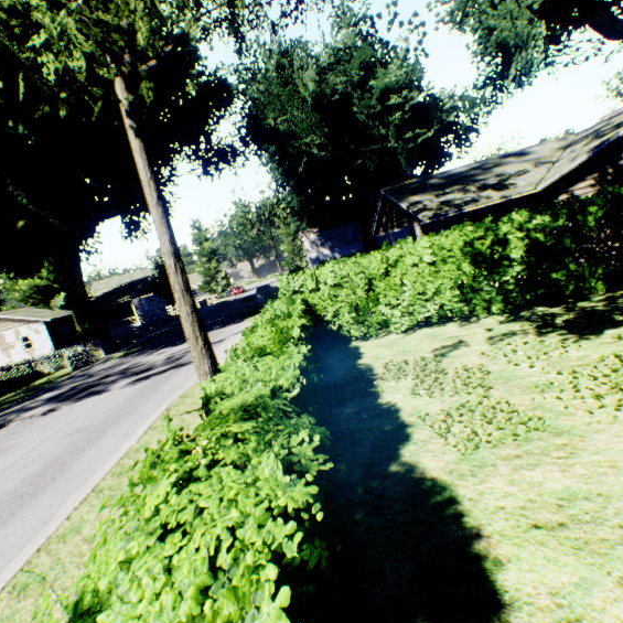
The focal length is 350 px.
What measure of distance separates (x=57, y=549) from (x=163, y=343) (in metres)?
23.3

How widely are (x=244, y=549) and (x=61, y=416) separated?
51.5 ft

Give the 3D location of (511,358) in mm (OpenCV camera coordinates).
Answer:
(4423, 1066, 8022)

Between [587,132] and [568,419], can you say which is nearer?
[568,419]

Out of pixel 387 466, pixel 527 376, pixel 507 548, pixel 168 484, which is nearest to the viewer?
pixel 168 484

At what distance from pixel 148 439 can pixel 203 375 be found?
4178mm

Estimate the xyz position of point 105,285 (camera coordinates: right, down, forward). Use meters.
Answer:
(-40.56, -5.13, 67.74)

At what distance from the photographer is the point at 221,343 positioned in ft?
66.1

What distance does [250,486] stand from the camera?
211 centimetres

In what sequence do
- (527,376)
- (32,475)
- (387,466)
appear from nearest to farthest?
(387,466)
(527,376)
(32,475)

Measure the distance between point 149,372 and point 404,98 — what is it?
3435cm

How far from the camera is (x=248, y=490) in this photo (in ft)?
6.79

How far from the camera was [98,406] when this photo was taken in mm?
13605

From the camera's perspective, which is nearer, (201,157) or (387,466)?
(387,466)

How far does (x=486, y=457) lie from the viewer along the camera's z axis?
5172mm

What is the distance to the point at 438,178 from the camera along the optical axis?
18.8 metres

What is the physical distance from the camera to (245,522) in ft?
5.94

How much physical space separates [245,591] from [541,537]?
12.3 feet

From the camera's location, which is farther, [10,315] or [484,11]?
[10,315]

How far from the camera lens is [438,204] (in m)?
15.5

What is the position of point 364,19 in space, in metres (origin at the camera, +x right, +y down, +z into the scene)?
(5.28, -29.45, 36.53)

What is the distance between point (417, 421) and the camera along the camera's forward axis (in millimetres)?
6580

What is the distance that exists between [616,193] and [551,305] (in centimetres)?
378
